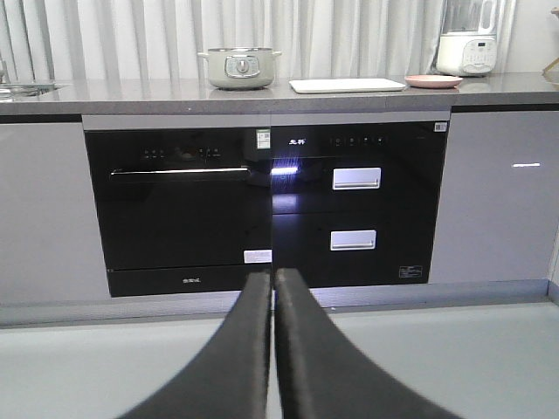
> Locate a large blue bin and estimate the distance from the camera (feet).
I don't see a large blue bin.
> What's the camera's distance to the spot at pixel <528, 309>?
approximately 5.4 feet
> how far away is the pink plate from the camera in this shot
approximately 4.8 feet
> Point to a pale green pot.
<240, 69>
